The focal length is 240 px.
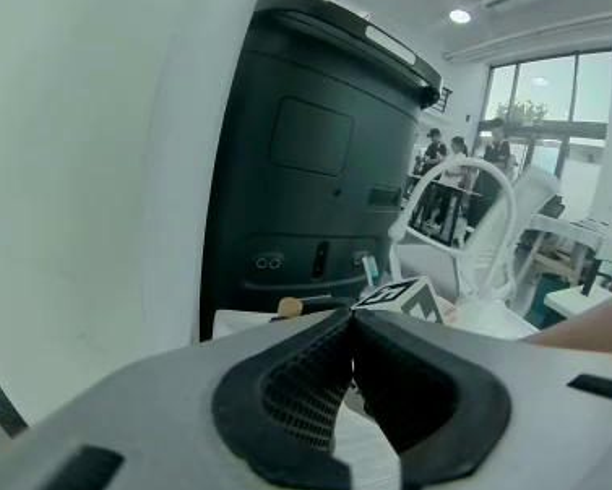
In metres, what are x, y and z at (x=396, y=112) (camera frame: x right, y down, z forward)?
(0.200, -0.295, 0.468)

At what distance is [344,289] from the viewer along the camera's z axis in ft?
2.015

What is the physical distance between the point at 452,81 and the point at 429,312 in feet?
23.499

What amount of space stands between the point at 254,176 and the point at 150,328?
305 millimetres

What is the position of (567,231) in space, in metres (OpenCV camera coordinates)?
(1.787, 0.010, 1.140)

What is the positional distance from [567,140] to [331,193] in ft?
18.379

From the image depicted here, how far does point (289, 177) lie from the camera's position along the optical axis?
0.435m

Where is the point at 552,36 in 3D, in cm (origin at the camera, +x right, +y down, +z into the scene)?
(481.0, -392.0, 215.2)

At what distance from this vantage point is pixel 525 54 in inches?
117.19

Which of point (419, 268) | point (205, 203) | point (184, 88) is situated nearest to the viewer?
point (184, 88)

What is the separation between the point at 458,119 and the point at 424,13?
280.2 centimetres

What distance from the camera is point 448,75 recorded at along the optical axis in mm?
4683

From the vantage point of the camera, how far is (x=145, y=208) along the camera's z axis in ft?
0.443

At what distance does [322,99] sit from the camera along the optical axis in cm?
39.1

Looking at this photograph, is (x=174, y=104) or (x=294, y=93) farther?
(x=294, y=93)

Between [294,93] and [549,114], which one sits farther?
[549,114]

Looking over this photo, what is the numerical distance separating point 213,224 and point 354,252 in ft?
1.044

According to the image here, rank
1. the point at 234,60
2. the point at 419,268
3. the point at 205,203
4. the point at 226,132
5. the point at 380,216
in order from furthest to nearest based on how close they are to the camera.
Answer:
the point at 419,268 → the point at 380,216 → the point at 226,132 → the point at 205,203 → the point at 234,60

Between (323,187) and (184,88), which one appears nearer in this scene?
(184,88)

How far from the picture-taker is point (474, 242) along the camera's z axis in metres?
0.643

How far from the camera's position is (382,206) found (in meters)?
0.563

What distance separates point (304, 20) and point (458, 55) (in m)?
6.871

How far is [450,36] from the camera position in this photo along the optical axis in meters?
3.923
